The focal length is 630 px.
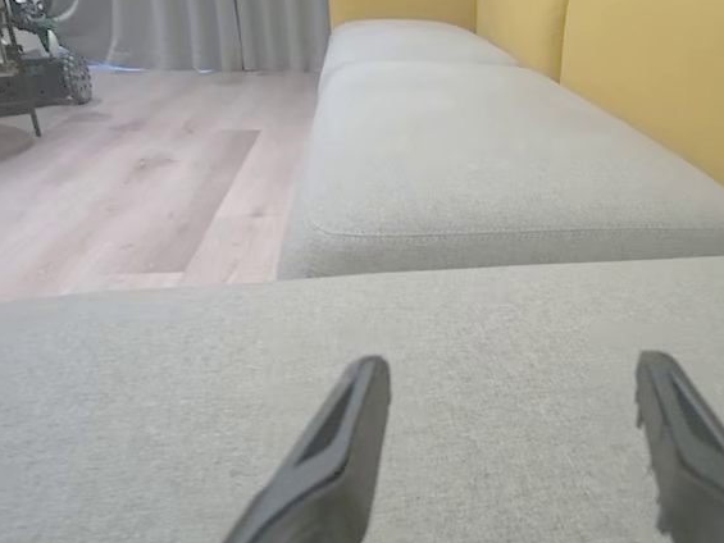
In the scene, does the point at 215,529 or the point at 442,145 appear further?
the point at 442,145

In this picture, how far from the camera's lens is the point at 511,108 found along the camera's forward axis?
3.267 feet

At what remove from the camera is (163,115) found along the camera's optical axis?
264.2 centimetres

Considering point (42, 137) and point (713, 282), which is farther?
point (42, 137)

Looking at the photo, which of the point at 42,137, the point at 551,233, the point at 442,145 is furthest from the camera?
the point at 42,137

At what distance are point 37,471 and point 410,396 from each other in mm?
164

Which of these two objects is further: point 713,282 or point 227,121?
point 227,121

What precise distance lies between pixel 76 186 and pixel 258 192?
19.09 inches

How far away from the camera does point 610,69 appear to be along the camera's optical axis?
1215mm

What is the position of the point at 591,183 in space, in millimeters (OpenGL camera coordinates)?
(262, 103, -690)

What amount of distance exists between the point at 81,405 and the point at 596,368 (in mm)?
263

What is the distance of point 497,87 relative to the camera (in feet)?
3.828

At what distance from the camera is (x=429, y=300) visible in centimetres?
41.4

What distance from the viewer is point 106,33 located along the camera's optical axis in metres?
3.632

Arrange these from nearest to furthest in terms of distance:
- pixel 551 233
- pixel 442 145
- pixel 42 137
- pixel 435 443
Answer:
pixel 435 443, pixel 551 233, pixel 442 145, pixel 42 137

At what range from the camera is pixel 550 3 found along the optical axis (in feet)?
5.255

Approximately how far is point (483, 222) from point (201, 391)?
38.3 cm

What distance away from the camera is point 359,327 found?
389mm

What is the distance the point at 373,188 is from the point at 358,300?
1.001 ft

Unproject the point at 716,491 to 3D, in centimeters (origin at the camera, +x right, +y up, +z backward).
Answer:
(4.0, -2.5, -6.5)

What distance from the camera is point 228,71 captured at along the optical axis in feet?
11.906

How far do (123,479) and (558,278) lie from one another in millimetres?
287

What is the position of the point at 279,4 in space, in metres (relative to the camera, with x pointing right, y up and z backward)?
(-0.434, 1.453, -3.563)
